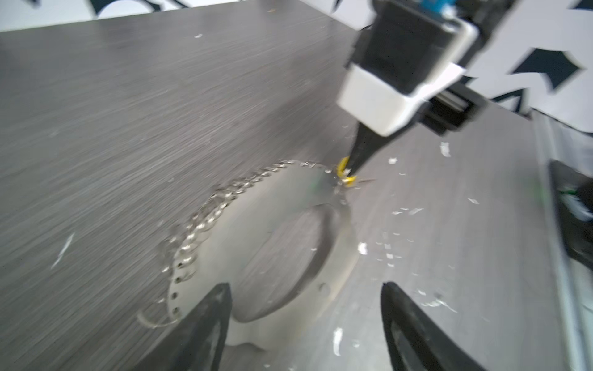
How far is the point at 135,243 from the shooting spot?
0.165m

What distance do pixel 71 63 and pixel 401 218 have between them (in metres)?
0.446

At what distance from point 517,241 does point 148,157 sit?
1.404 ft

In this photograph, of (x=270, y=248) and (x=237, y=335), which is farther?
(x=270, y=248)

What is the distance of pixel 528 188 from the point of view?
1.033 ft

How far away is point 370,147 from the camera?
18.0 cm

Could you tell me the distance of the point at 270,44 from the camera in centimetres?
41.2

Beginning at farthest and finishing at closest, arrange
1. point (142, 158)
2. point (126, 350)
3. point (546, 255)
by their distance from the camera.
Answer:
1. point (546, 255)
2. point (142, 158)
3. point (126, 350)

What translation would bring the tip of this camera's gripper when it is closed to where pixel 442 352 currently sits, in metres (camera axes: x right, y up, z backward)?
(0.040, 0.004, 0.035)

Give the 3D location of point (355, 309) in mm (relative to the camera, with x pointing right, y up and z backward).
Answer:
(43, -102, -171)

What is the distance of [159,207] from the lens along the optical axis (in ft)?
0.605

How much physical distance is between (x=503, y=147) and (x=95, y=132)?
593mm

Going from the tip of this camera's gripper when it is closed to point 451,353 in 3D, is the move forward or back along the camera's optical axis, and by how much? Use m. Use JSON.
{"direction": "back", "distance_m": 0.036}

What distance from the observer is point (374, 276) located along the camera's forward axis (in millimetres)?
190

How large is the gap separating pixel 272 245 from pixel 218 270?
0.047m

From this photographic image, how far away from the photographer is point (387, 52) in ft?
0.270

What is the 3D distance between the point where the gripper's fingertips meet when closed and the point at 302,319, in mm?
83

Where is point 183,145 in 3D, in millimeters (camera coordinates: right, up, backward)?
(-133, 33, -228)

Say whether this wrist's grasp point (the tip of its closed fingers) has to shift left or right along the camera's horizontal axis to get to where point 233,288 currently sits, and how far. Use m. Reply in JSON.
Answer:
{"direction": "left", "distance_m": 0.054}

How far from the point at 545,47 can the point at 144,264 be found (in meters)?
0.765

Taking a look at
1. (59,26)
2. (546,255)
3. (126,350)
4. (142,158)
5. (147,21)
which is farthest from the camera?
(147,21)

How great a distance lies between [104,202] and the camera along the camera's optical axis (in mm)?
177

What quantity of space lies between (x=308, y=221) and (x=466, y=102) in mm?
155

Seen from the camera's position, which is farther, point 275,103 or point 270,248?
point 275,103

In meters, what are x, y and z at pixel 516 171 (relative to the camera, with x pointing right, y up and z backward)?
(0.346, 0.009, -0.336)

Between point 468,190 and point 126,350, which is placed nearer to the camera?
point 126,350

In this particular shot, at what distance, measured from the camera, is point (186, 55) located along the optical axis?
32.8 centimetres
